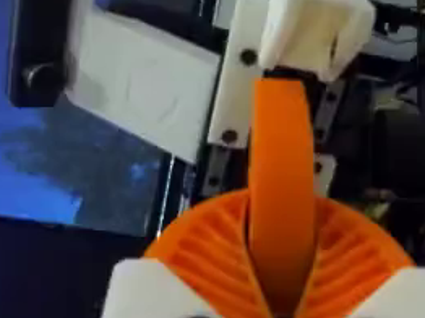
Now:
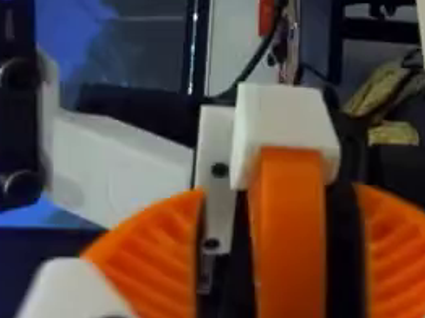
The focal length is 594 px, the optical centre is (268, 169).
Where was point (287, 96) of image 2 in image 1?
out of view
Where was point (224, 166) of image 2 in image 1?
[253, 52]
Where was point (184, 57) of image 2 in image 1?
hidden
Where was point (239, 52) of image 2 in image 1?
hidden
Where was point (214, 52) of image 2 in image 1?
hidden
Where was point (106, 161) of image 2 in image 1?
[130, 56]
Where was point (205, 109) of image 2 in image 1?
out of view
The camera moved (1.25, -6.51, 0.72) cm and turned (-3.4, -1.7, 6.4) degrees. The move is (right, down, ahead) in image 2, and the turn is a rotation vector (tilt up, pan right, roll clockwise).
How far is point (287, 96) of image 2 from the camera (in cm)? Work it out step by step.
Same point in image 1: out of view, so can't triangulate
Depth ≈ 22.6 cm
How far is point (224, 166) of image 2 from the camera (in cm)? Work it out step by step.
Same point in image 1: (253, 52)
Lens distortion: small
Corrected for the turn = (253, 52) rotated by (3.4, 1.7, -6.4) degrees = (255, 17)
Disparity in y = 17 - 166 = -149 px
Pixels from centre = 17 - 169 = -152 px
Depth = (focal length × move down - pixels from centre × move ahead) / disparity = (594 × (-6.51) - (-152) × 0.72) / (-149) = (-3866.94 - (-109.44)) / (-149) = -3757.5 / (-149) = 25.2 cm
